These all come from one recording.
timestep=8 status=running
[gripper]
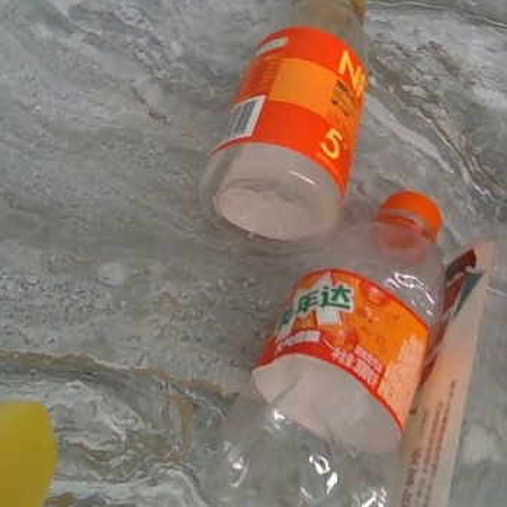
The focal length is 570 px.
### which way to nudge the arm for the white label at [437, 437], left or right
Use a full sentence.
With respect to the fingers, the white label at [437, 437] is located on the right.

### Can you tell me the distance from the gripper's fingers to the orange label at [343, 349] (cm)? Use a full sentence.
The gap between the jaw tips and the orange label at [343, 349] is about 10.2 cm.

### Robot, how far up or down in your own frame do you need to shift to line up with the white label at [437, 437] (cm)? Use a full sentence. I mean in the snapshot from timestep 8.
In the eye-in-hand camera, the up/down gap between the gripper's aim and the white label at [437, 437] is 8.7 cm down.

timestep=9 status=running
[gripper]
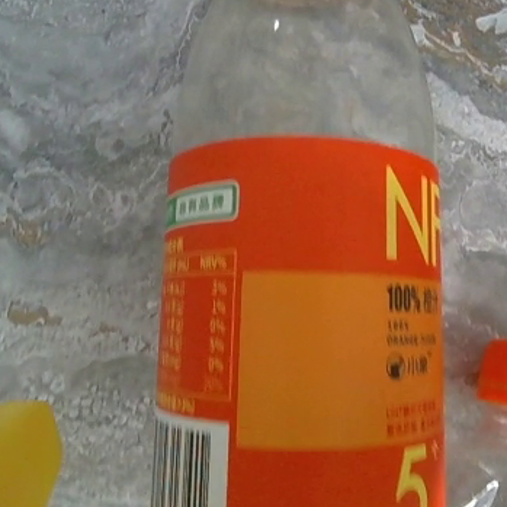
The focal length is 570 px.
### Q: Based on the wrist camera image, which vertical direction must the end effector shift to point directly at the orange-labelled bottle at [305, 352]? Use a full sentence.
In the gripper's camera frame, the direction toward the orange-labelled bottle at [305, 352] is up.

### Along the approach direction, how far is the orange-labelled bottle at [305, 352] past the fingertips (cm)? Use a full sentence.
The orange-labelled bottle at [305, 352] lies ahead of the gripper tips, along the gripper axis, by 0.5 cm.

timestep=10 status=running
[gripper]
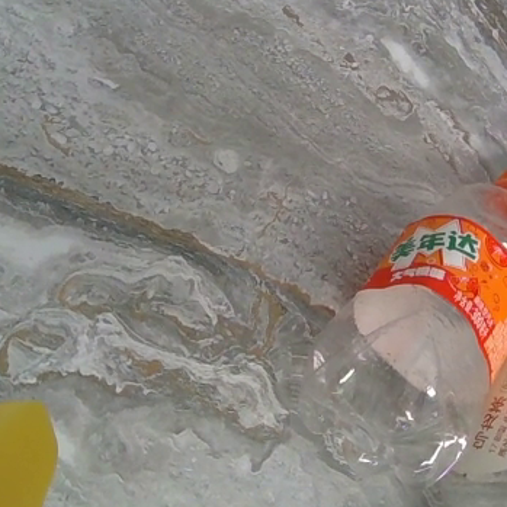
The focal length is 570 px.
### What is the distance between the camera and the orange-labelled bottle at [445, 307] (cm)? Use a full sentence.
Relative to the camera, the orange-labelled bottle at [445, 307] sits at a depth of 18.8 cm.

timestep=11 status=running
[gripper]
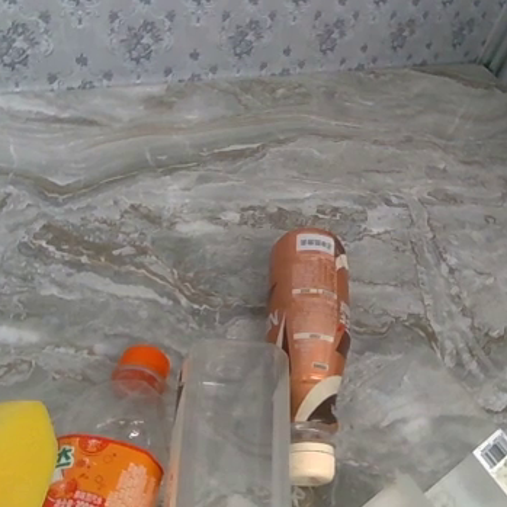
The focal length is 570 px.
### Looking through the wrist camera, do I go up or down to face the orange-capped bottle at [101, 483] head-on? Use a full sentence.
To face the orange-capped bottle at [101, 483] head-on, the arm should shift in its camera frame down.

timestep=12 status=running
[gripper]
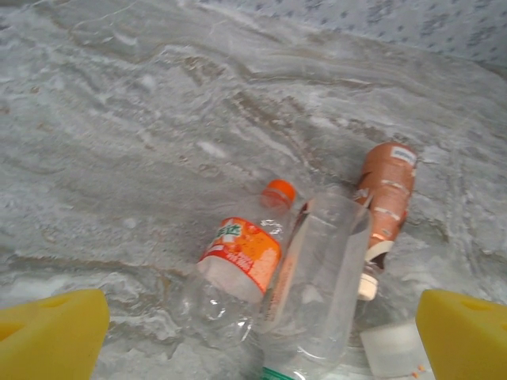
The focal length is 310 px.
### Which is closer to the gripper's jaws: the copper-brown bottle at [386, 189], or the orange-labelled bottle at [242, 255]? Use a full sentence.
Between the copper-brown bottle at [386, 189] and the orange-labelled bottle at [242, 255], the closer to the fingers is the orange-labelled bottle.

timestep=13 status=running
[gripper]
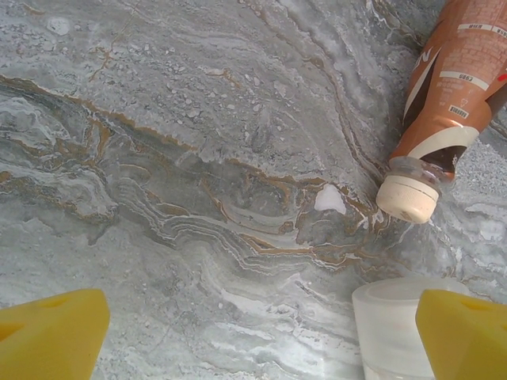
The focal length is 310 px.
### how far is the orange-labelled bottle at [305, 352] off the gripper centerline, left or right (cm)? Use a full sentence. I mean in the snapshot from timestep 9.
The arm's lateral step to align the jaws with the orange-labelled bottle at [305, 352] is 0.5 cm left.

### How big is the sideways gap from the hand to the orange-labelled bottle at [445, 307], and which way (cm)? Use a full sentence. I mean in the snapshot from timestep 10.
Lining my fingers up with the orange-labelled bottle at [445, 307] takes a sideways move of 3.6 cm right.

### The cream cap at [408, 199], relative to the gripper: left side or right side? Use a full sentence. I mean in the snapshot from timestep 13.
Relative to the gripper, the cream cap at [408, 199] is on the right.

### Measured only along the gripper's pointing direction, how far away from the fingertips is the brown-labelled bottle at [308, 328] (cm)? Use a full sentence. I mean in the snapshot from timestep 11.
The approach depth from the fingertips to the brown-labelled bottle at [308, 328] is about 22.7 cm.

